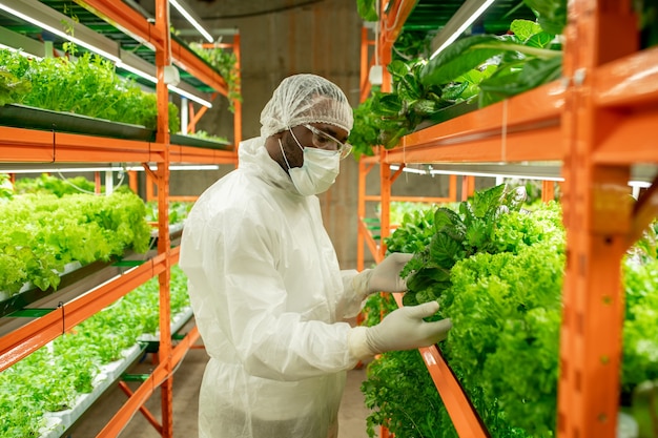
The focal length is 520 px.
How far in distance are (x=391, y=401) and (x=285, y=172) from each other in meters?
1.18

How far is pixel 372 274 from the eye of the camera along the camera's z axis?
2.74m

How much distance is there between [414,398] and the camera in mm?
2373

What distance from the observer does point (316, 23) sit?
860 cm

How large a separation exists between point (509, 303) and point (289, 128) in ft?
4.91

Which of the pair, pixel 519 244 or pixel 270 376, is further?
pixel 270 376

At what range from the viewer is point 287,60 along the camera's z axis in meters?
8.67

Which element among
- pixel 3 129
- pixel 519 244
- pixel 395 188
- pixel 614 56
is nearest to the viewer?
pixel 614 56

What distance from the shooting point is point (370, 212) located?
9156 mm

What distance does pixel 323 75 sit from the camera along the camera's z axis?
8.67m

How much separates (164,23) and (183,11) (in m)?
0.86

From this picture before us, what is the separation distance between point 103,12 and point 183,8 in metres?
1.97

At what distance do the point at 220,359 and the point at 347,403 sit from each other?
296 cm

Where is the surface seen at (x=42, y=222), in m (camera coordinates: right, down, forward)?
(-1.61, 0.02, 2.95)

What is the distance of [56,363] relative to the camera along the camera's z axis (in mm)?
3328

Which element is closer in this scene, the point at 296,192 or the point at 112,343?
the point at 296,192

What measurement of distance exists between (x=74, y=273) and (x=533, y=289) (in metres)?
2.55

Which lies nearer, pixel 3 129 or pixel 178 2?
pixel 3 129

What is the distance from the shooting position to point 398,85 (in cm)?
232

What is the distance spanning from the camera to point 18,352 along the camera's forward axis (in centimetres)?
218

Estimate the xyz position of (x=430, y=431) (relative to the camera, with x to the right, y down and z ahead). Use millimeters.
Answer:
(424, 887, 2191)

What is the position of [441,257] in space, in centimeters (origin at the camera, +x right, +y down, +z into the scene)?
(39, 13, 182)

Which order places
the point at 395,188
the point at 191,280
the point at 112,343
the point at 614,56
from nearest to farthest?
the point at 614,56, the point at 191,280, the point at 112,343, the point at 395,188
